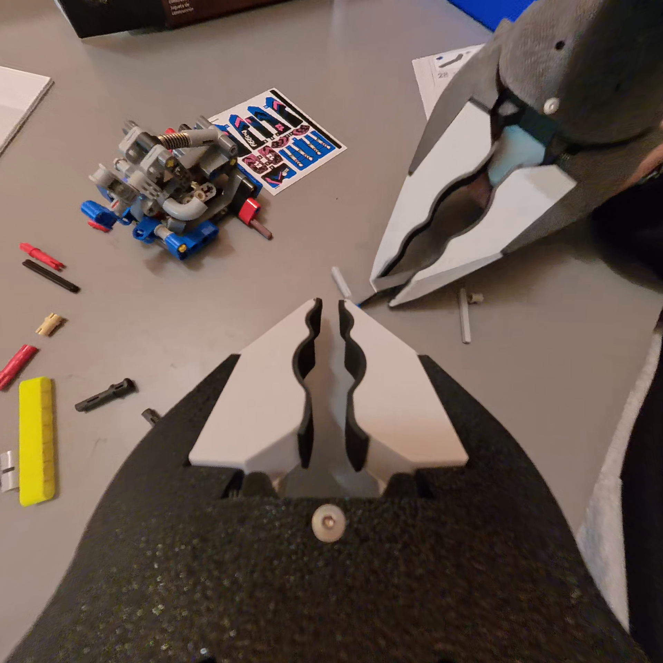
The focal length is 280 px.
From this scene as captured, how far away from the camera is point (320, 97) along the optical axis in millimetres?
241

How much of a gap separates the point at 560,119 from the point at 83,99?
0.299 metres

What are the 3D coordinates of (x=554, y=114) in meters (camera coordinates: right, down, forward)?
(0.099, -0.096, 0.123)

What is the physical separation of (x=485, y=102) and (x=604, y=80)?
4.4 cm

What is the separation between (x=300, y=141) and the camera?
8.65 inches

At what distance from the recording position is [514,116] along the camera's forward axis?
134 millimetres

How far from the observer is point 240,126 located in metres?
0.215

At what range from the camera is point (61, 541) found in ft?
0.390

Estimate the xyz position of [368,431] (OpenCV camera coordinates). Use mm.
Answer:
(9, 25, 71)

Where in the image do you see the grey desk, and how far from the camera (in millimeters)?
[358, 89], 252 millimeters

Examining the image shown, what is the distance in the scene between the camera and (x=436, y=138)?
0.475 feet

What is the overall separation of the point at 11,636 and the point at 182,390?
10.5 centimetres

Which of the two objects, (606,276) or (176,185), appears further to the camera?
(606,276)

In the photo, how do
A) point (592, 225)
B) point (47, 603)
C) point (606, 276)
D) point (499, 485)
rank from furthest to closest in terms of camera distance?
point (592, 225)
point (606, 276)
point (47, 603)
point (499, 485)

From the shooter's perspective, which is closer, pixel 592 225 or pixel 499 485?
pixel 499 485

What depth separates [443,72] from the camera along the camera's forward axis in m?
0.269

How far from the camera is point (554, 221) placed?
133 millimetres

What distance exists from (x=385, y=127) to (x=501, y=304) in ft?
0.589
